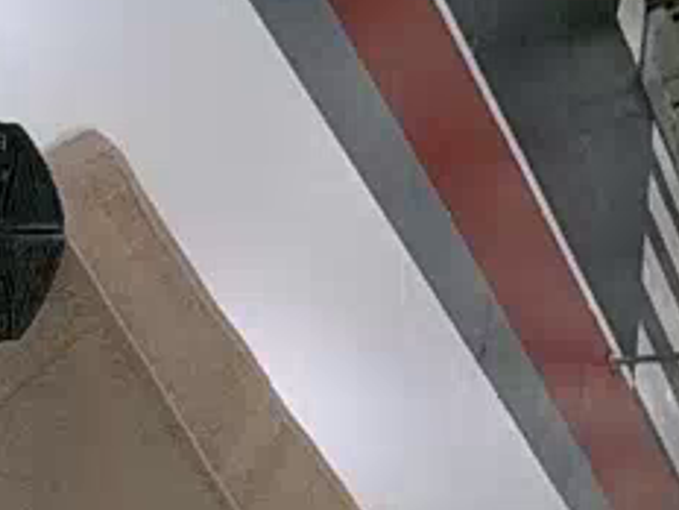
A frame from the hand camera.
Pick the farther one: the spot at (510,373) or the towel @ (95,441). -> The spot at (510,373).
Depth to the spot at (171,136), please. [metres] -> 0.38 m.
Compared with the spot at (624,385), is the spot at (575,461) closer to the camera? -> Yes.
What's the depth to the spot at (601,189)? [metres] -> 4.23 m.
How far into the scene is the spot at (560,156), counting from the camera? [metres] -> 3.75 m.
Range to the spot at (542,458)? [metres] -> 2.64 m.
